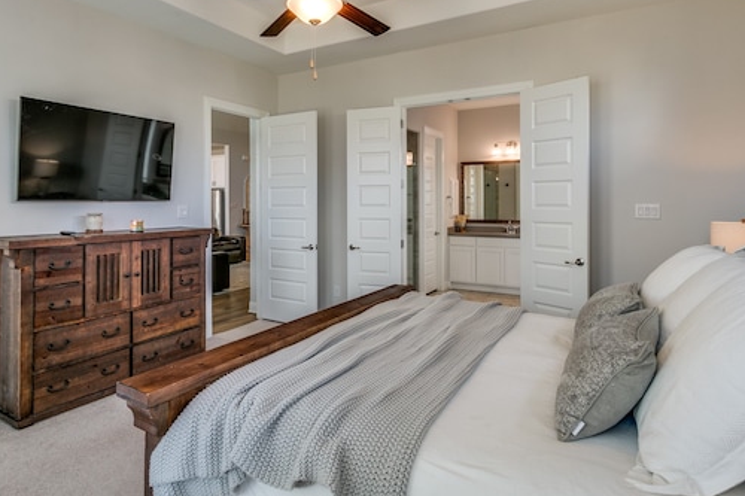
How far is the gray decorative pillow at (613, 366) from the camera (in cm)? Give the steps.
Edges: (656, 309), (559, 439)
True size ≈ 43.7 cm
Apparent size = √((656 - 559)² + (439 - 309)²) = 162 px
Focal length ≈ 450 px
Depth = focal length · true size / apparent size = 450 · 43.7 / 162 = 121.4 cm
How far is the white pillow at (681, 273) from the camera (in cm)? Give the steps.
Edges: (644, 302), (718, 246)
True size ≈ 40.0 cm
Apparent size = √((718 - 644)² + (302 - 246)²) = 93 px
Depth = focal length · true size / apparent size = 450 · 40.0 / 93 = 193.5 cm
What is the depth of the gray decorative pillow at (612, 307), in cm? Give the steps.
Edges: (576, 318), (640, 291)
True size ≈ 28.4 cm
Apparent size = √((640 - 576)² + (318 - 291)²) = 69 px
Depth = focal length · true size / apparent size = 450 · 28.4 / 69 = 185.2 cm
